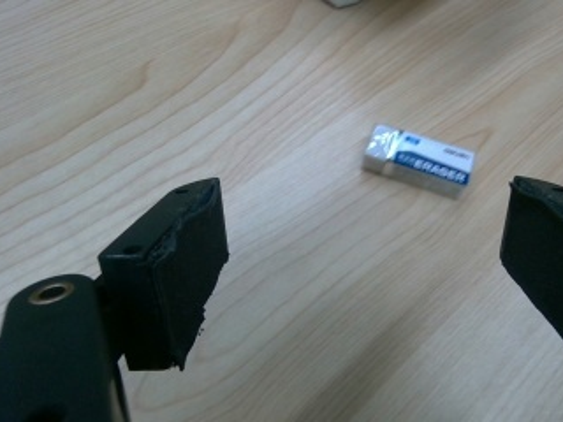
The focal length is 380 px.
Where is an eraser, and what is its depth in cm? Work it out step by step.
Location: (431, 164)
Endpoints: (367, 144), (468, 176)
Size in pixels = sqrt((468 - 367)**2 + (176 - 144)**2) = 106 px
Physical size ~ 4.2 cm
Distance = focal length * physical size / size in pixels = 380 * 4.2 / 106 = 15.1 cm
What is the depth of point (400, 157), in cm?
15.3
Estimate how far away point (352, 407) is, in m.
0.121
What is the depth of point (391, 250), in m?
0.146
